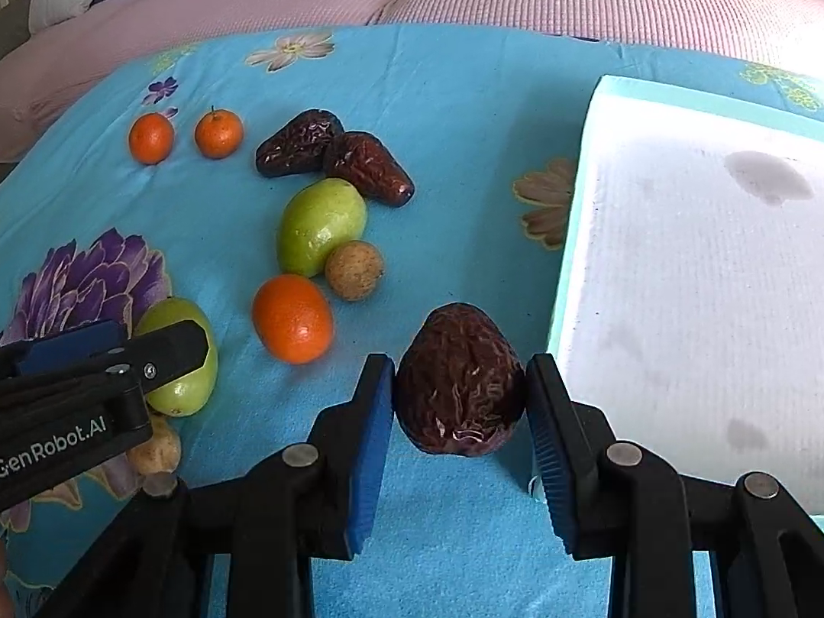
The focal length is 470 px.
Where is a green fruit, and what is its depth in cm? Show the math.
Pixel: (327, 213)
Edge pixels: (278, 259), (356, 190)
Size in the image = sqrt((356 - 278)^2 + (259 - 190)^2) = 104 px
Real size: about 4.8 cm
Depth = focal length * real size / size in the image = 470 * 4.8 / 104 = 21.7 cm
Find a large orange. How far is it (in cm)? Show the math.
Pixel: (294, 323)
Edge pixels: (272, 278), (313, 359)
Size in the image = sqrt((313 - 272)^2 + (359 - 278)^2) = 91 px
Real size: about 3.5 cm
Depth = focal length * real size / size in the image = 470 * 3.5 / 91 = 18.1 cm
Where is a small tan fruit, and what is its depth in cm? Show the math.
Pixel: (353, 264)
Edge pixels: (330, 285), (379, 254)
Size in the image = sqrt((379 - 330)^2 + (285 - 254)^2) = 58 px
Real size: about 2.5 cm
Depth = focal length * real size / size in the image = 470 * 2.5 / 58 = 20.3 cm
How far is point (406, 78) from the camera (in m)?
0.33
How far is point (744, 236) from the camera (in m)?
0.20
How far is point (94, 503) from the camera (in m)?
0.13
